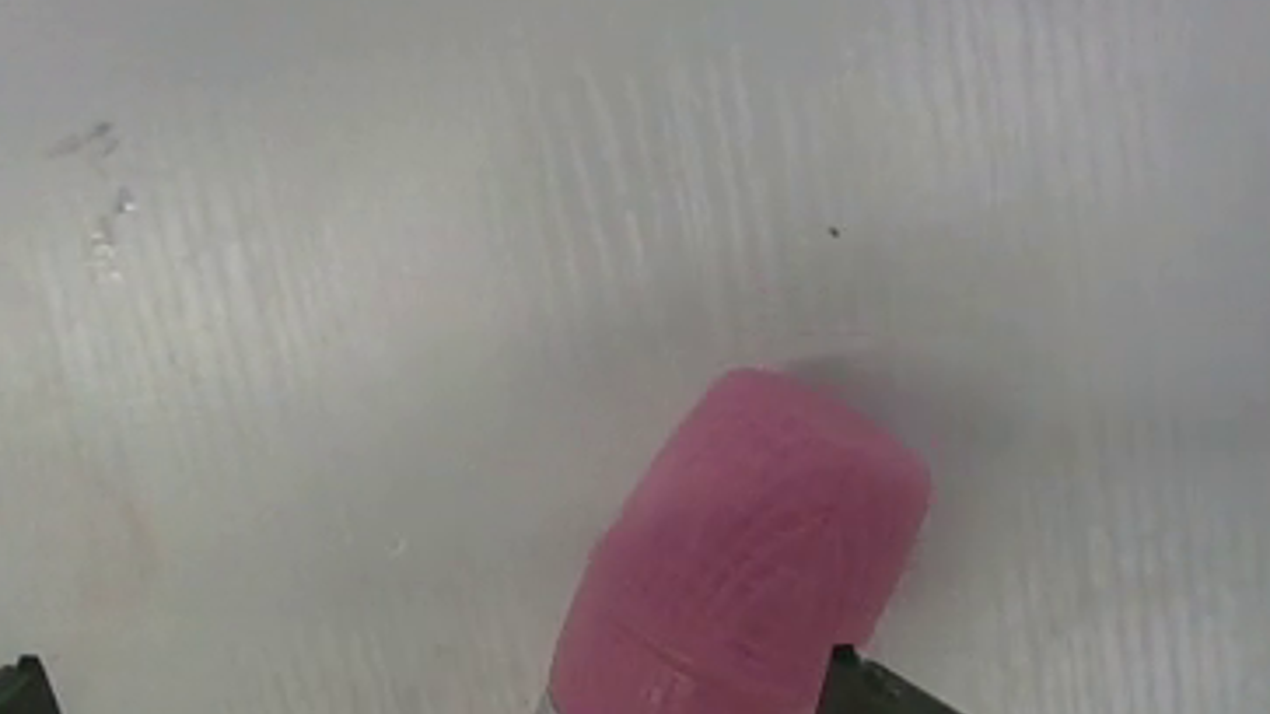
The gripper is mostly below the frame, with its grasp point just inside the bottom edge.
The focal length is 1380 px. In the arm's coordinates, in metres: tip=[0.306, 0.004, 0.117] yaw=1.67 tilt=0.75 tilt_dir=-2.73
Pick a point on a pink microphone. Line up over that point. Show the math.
Pink microphone: pixel (757, 547)
Where the gripper would land: (582, 561)
Error right in the image ≈ 0.029 m
Error up in the image ≈ 0.006 m
Image right, in the arm's axes = (cos(yaw), sin(yaw)) = (cos(1.67), sin(1.67)) = (-0.099, 0.995)
Image up, in the arm's axes = (-sin(yaw), cos(yaw)) = (-0.995, -0.099)
Move = error right × image right + error up × image up = 0.029 × (-0.099, 0.995) + 0.006 × (-0.995, -0.099) = (-0.009, 0.028) m
Goal = tip + move = (0.306, 0.004) + (-0.009, 0.028) = (0.297, 0.032) m
Length of the move = √((-0.009)² + 0.028²) = 0.029 m
Already lined up (within 0.02 m)? 0.029 ≥ 0.02, so no
